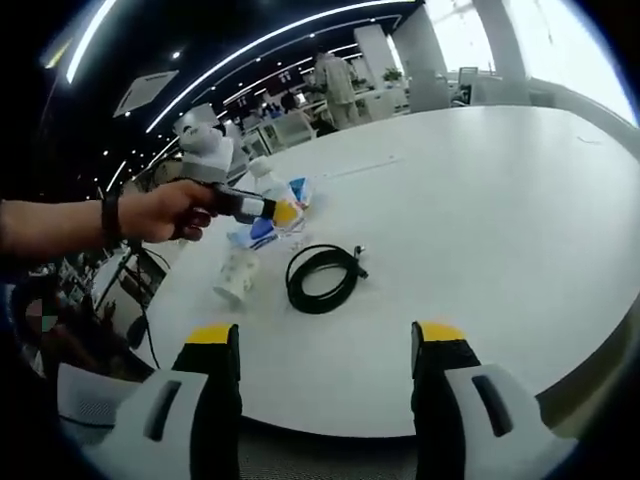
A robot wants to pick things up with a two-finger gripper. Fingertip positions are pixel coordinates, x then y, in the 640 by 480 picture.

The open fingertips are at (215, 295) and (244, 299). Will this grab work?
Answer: Yes

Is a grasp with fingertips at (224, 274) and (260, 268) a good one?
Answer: Yes

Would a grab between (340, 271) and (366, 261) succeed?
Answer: Yes

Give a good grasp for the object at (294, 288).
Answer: [[338, 269], [367, 259]]

